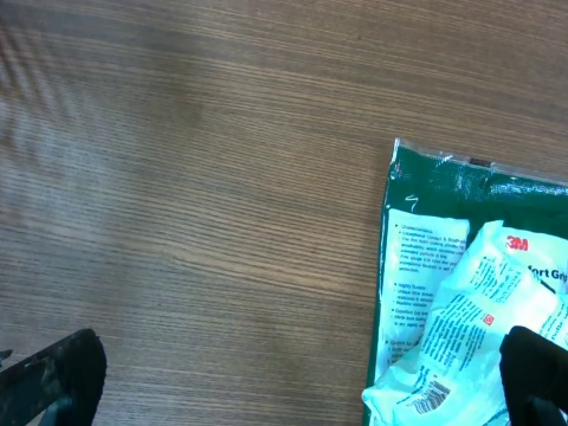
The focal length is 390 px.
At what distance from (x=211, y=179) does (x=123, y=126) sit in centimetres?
6.2

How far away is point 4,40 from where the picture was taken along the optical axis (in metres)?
0.242

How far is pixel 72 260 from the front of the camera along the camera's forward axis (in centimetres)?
22.5

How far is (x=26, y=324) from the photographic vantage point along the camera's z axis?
0.716 ft

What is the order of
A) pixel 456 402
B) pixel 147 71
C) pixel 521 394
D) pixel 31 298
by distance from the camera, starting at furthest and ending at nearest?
pixel 147 71 > pixel 31 298 > pixel 456 402 > pixel 521 394

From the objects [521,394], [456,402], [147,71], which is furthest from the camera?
[147,71]

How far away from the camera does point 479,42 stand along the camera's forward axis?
27.0 cm

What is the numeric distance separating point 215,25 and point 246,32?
2.0 centimetres

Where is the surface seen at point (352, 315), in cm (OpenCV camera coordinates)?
(4.2, 6.2, 23.3)

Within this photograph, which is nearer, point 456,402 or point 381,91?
point 456,402

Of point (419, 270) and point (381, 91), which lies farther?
point (381, 91)

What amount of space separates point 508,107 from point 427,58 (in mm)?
67

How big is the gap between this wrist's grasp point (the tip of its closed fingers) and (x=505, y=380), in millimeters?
49

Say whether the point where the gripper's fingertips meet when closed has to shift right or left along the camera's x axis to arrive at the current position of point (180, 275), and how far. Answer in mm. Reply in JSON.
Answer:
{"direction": "left", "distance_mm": 65}

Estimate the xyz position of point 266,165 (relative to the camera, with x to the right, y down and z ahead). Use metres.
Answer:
(-0.010, -0.030, 0.243)

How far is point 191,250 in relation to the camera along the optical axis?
231 millimetres

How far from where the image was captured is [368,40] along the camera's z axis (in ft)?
0.862

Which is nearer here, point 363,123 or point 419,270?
point 419,270

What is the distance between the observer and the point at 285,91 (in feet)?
0.826

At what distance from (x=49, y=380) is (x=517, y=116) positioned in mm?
301

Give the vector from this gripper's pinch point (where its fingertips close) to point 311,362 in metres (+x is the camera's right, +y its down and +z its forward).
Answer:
(0.012, 0.055, 0.132)

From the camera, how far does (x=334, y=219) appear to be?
241mm

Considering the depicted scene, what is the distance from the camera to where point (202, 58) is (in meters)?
0.250

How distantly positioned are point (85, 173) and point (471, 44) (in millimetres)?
274

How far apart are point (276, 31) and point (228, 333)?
0.644ft

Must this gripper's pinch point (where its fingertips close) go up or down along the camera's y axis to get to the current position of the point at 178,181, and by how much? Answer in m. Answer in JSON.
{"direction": "up", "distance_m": 0.053}

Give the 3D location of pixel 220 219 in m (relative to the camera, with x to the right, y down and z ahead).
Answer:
(-0.038, 0.004, 0.235)
